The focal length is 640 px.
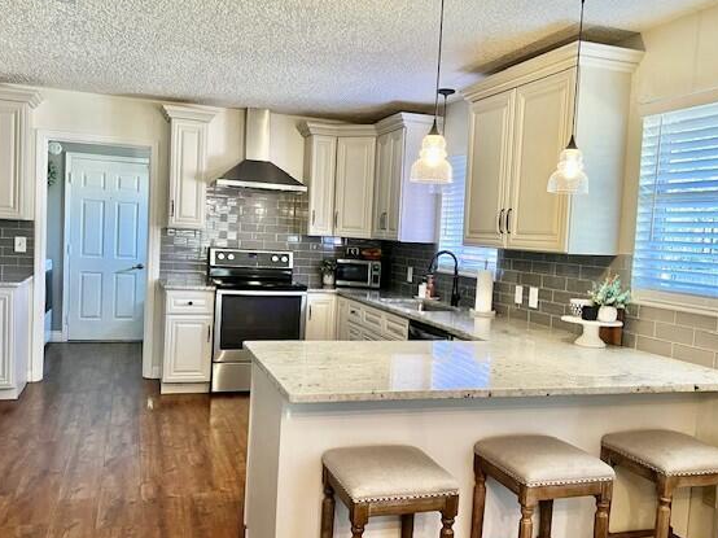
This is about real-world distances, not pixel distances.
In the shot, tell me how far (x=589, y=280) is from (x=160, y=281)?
3.53 metres

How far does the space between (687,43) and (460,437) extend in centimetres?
196

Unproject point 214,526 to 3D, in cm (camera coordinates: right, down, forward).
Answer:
(-65, 116, 286)

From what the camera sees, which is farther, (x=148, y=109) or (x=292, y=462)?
(x=148, y=109)

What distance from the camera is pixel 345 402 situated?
213 cm

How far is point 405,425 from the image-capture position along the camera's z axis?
7.29 ft

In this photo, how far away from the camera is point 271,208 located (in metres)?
5.72

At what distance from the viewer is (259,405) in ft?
8.20

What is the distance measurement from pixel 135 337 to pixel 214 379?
2.72 meters

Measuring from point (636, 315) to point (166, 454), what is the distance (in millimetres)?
2681

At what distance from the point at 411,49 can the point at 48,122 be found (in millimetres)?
3134

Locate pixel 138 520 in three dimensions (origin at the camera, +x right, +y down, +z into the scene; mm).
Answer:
(-1001, 1140, 2897)

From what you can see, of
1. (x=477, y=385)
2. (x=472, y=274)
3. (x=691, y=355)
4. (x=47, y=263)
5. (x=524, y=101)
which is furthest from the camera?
(x=47, y=263)

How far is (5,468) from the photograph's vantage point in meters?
3.42

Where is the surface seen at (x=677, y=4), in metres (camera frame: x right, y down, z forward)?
(1.32, -1.10, 2.69)

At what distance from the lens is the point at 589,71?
9.83ft

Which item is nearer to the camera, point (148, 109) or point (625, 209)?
point (625, 209)

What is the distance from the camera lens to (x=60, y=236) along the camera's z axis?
23.3ft

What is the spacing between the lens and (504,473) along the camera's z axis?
6.87 feet

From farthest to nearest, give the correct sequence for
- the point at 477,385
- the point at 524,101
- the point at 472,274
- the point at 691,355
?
1. the point at 472,274
2. the point at 524,101
3. the point at 691,355
4. the point at 477,385

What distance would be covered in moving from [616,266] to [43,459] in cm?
323

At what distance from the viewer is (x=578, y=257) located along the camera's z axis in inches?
132

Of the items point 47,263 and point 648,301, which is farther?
point 47,263
